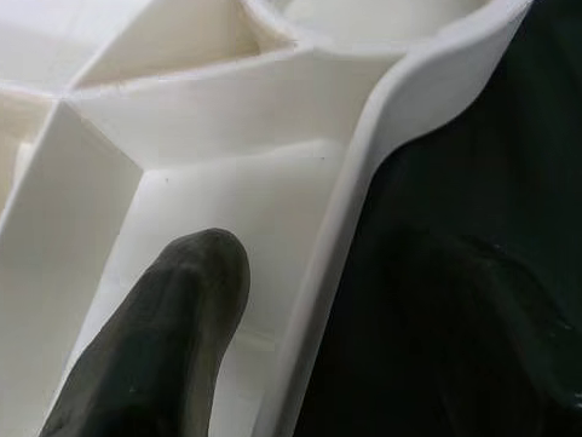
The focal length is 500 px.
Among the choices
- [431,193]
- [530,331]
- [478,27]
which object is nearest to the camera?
[530,331]

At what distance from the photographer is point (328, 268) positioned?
0.078 m

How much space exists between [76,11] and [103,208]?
7.2cm

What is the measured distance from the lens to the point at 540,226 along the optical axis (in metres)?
0.107

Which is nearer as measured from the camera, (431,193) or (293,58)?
(293,58)

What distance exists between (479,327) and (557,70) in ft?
0.252

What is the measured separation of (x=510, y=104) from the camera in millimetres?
114

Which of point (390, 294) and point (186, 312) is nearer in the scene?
point (186, 312)

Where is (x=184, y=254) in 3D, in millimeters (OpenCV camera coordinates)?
(-16, 6, 75)

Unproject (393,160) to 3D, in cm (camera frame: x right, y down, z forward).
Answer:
(2.4, -1.3, 11.4)

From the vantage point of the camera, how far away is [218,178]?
12.9 centimetres

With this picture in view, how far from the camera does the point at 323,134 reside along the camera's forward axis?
0.383 feet

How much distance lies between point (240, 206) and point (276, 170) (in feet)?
0.042

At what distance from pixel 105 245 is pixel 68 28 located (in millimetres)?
75

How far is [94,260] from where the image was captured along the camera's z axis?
126 mm

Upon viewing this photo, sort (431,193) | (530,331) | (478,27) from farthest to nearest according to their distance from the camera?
(431,193) > (478,27) > (530,331)

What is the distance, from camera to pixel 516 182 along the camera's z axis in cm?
11.0

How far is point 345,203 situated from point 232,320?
0.027 metres

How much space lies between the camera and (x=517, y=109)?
0.114m

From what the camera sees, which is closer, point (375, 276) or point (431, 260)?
point (431, 260)

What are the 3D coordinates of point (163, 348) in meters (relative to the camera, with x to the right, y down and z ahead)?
(-0.016, 0.016, 0.061)

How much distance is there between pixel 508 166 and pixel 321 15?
0.058 meters

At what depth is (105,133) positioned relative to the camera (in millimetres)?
113
